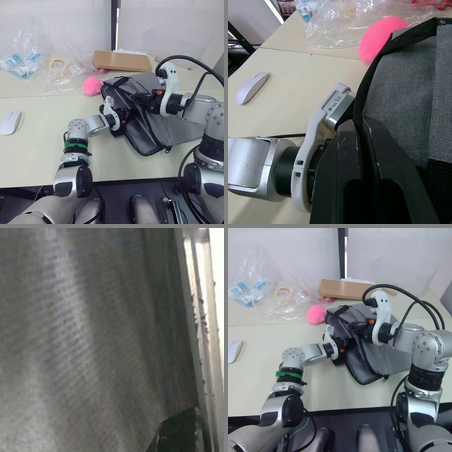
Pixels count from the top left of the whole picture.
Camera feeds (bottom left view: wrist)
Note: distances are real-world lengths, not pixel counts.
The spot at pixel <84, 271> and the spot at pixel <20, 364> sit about twenty-seven millimetres from each other.
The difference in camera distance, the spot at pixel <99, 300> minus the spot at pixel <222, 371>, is twenty-nine millimetres.
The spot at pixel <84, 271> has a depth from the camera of ninety-seven millimetres.
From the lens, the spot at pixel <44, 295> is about eighty-five millimetres away.
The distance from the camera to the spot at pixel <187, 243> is sixty-eight millimetres.
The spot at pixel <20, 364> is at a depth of eighty-one millimetres.
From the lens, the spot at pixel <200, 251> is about sixty-eight millimetres away.
